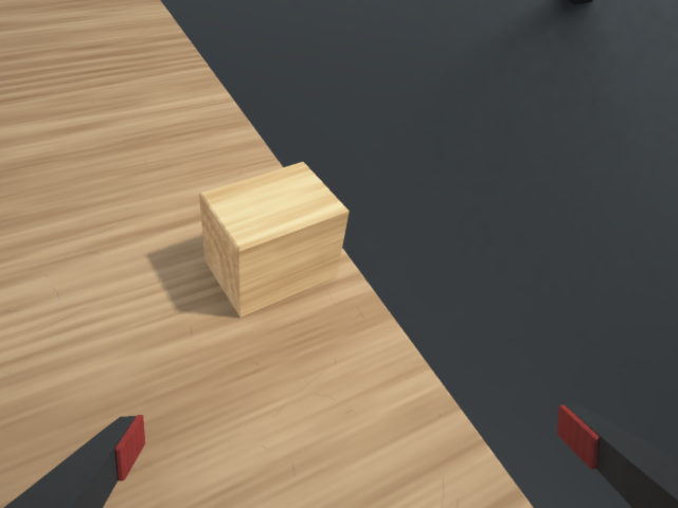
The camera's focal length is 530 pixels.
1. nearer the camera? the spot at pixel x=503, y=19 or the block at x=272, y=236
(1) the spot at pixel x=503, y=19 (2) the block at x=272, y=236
2
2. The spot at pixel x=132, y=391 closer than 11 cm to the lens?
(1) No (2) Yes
1
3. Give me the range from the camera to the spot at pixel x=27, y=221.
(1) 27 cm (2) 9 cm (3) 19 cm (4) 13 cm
1
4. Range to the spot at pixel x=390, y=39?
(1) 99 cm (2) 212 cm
2
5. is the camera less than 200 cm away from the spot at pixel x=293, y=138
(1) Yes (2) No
1
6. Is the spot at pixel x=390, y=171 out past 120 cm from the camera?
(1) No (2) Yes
2
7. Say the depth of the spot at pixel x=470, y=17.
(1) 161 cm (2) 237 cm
2
